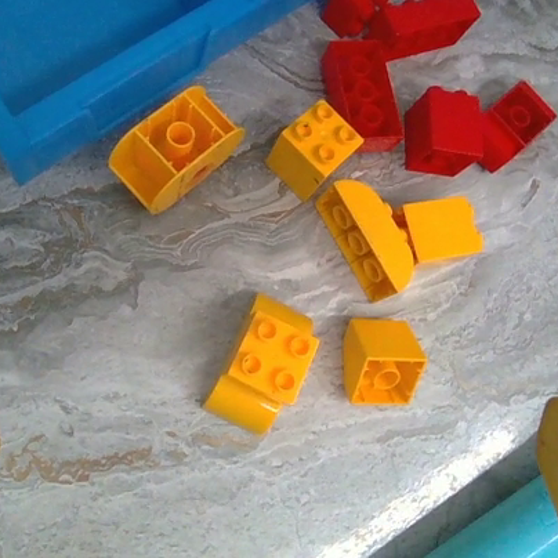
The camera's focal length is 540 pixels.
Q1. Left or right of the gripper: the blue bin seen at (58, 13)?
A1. The blue bin seen at (58, 13) lies to the gripper's left.

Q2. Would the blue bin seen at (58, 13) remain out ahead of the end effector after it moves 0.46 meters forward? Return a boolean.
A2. False

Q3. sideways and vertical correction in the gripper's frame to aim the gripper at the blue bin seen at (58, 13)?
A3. The sideways and vertical offset from the gripper's axis to the blue bin seen at (58, 13) is 0.116 meters to the left and 0.050 meters up.

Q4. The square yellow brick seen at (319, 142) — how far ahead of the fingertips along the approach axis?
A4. The approach depth from the fingertips to the square yellow brick seen at (319, 142) is about 0.196 meters.

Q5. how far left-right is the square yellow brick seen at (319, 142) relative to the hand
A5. For the fingers to line up with the square yellow brick seen at (319, 142), the hand should shift 0.028 meters to the right.

